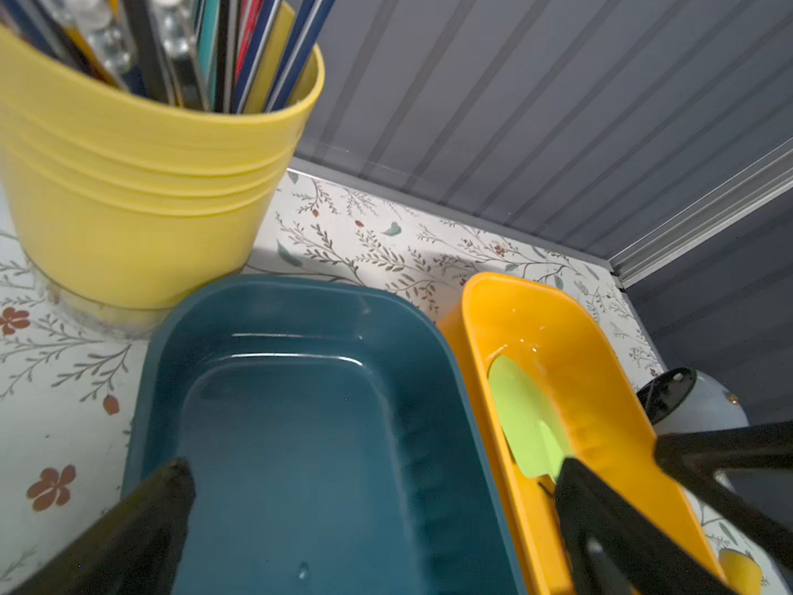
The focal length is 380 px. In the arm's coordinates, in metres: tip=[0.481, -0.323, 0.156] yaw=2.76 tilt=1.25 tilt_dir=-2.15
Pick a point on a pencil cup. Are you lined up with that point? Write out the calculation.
Pencil cup: pixel (139, 186)
Spot straight below the gripper: (236, 544)
Gap right in the picture ≈ -0.079 m
Gap up in the picture ≈ 0.072 m
Picture right, in the arm's axes = (cos(yaw), sin(yaw)) = (cos(2.76), sin(2.76)) = (-0.928, 0.372)
Picture up, in the arm's axes = (-sin(yaw), cos(yaw)) = (-0.372, -0.928)
Move = gap right × picture right + gap up × picture up = -0.079 × (-0.928, 0.372) + 0.072 × (-0.372, -0.928) = (0.047, -0.096) m
New position = tip + move = (0.481, -0.323) + (0.047, -0.096) = (0.528, -0.419) m
Length of the move = √(0.047² + (-0.096)²) = 0.107 m
Lined up (within 0.02 m)? 0.107 ≥ 0.02, so no
